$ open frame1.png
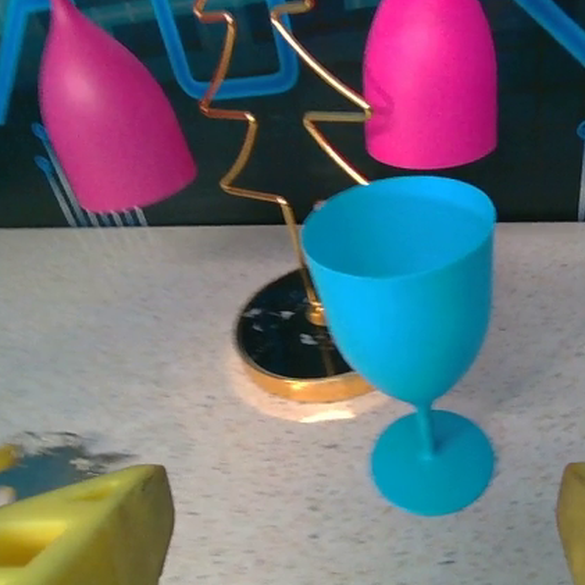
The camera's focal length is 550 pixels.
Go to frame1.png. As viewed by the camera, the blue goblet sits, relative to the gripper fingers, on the right.
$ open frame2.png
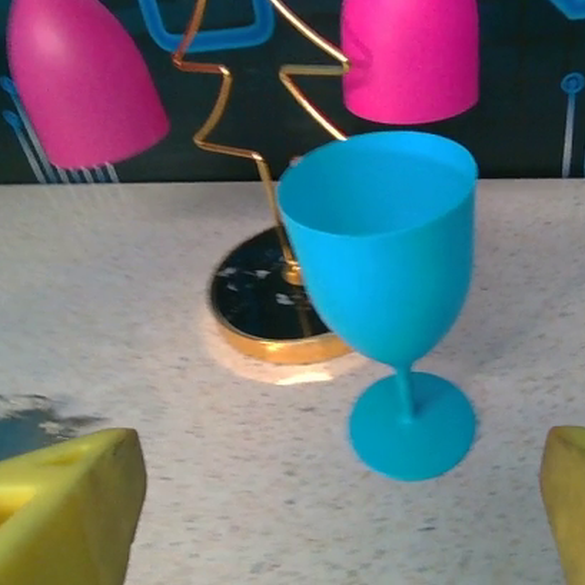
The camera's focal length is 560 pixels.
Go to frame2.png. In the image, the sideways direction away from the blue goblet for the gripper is left.
